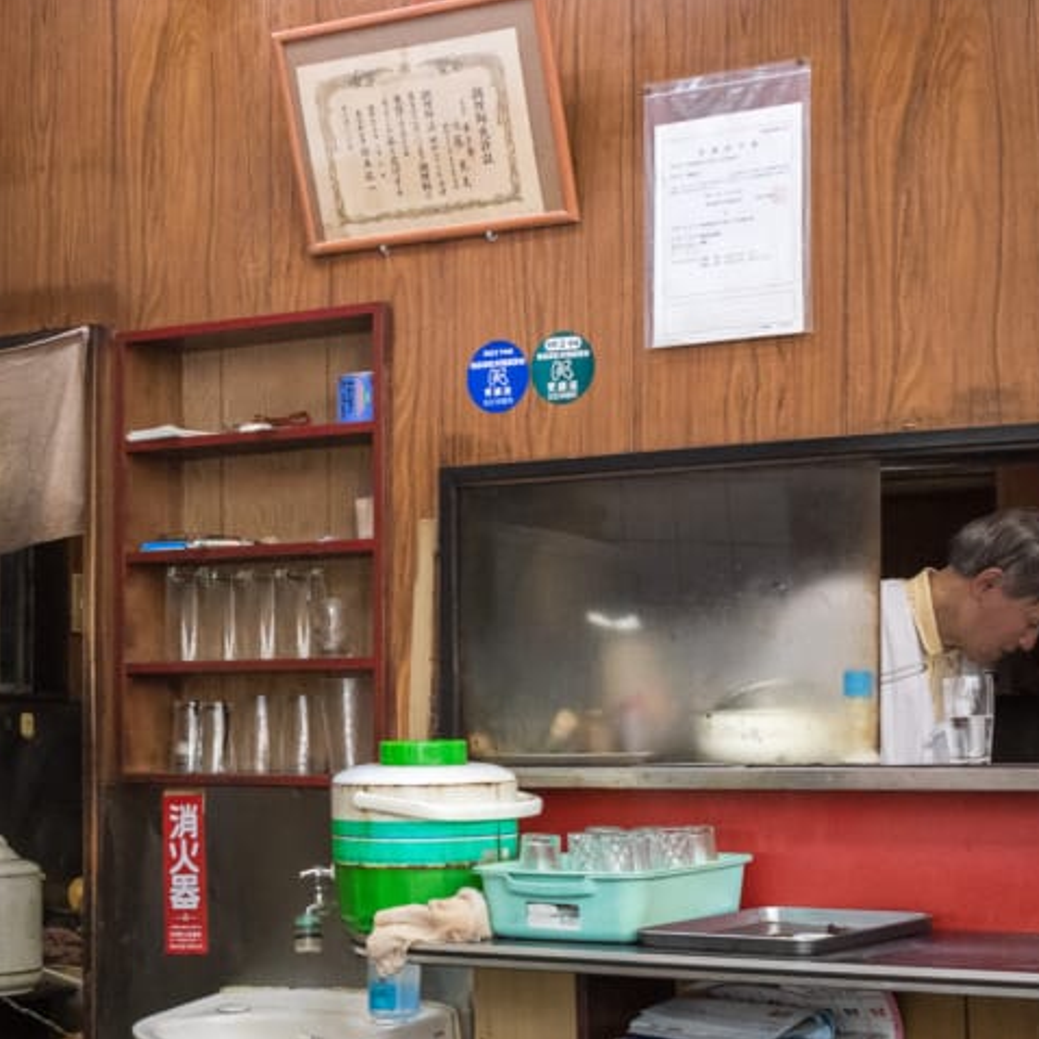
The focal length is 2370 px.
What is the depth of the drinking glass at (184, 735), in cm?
492.6
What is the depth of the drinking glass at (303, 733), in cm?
480.3
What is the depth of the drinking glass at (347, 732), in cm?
472.7
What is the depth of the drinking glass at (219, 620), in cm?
488.7
